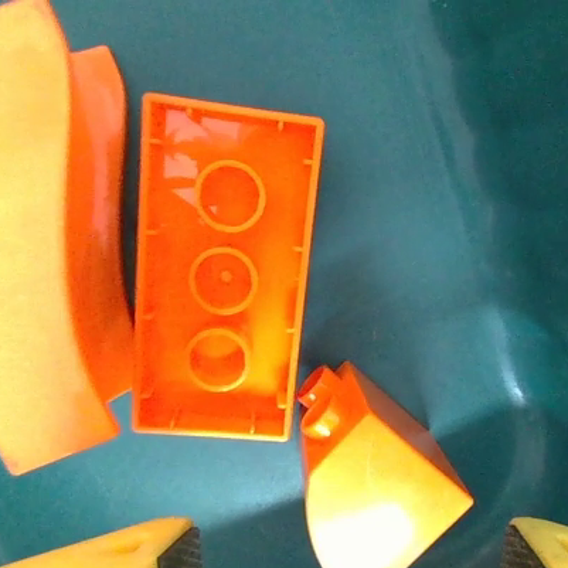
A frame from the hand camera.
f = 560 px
Which way should the camera pan to push the orange sloped lego located at (380, 496) further from the centre of the view, right or left?
left
Sweeping your eyes left to right across the picture, which one do you see second, the orange sloped lego located at (380, 496) or the upturned orange brick located at (224, 271)?
the orange sloped lego
